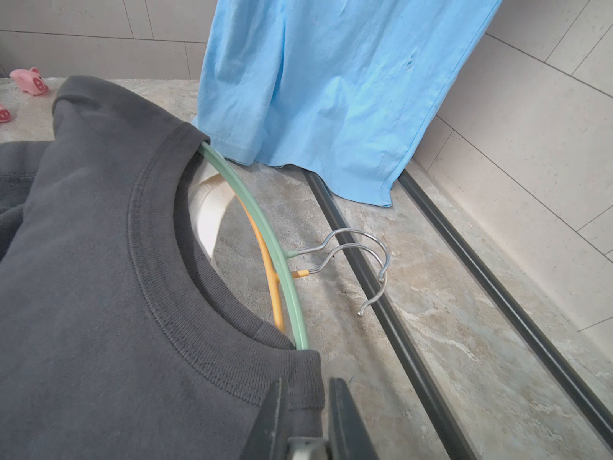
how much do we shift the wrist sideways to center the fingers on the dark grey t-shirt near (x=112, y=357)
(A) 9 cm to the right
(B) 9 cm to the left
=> B
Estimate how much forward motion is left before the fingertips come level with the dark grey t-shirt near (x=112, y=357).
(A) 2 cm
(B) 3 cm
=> A
